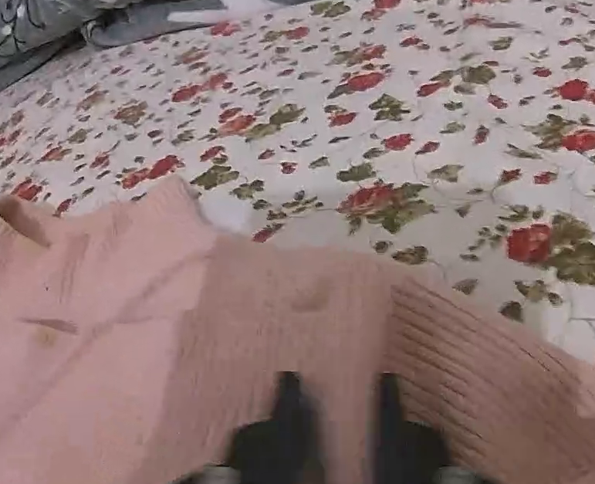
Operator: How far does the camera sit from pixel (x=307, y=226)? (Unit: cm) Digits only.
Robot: 19.6
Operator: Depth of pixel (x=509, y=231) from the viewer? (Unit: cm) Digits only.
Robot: 15.5
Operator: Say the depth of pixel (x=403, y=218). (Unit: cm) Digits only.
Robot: 18.0
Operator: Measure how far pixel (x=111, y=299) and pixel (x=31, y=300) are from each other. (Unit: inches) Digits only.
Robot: 2.0
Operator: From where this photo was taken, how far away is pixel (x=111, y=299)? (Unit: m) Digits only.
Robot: 0.183
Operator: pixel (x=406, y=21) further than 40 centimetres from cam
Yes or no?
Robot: No
